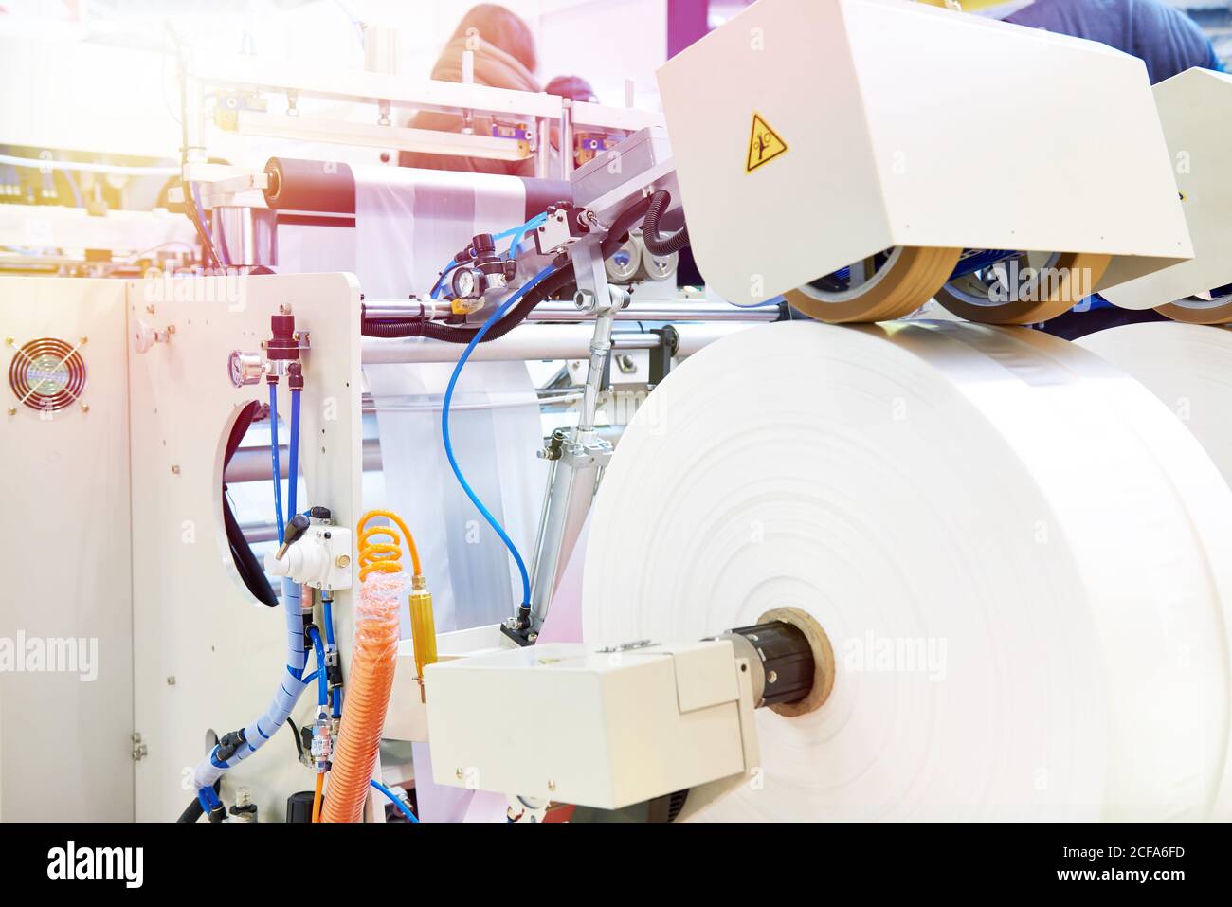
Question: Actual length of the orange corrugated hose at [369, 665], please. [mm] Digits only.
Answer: 339

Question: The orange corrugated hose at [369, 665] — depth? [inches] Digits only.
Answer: 75.3

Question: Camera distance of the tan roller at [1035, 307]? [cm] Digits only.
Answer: 165.2

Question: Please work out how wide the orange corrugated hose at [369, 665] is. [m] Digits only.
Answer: 0.046

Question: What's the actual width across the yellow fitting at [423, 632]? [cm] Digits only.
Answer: 2.6

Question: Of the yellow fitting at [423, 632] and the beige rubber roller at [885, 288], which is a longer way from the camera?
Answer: yellow fitting

